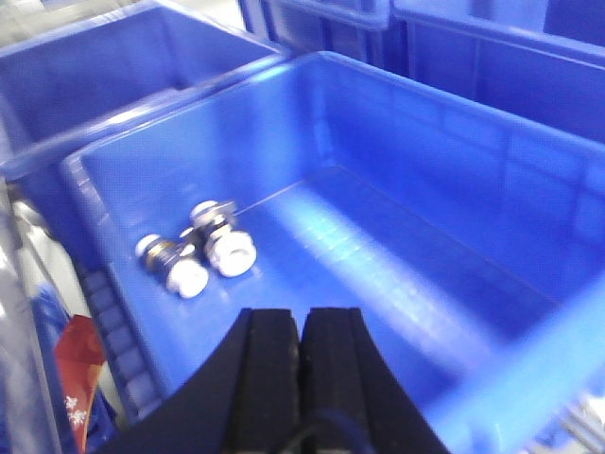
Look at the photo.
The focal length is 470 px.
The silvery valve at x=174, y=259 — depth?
46.9 cm
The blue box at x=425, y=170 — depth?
47.4 cm
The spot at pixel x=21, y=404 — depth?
38.0 cm
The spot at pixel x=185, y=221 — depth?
54.5 cm
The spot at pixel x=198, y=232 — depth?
49.8 cm
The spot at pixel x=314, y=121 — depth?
58.0 cm
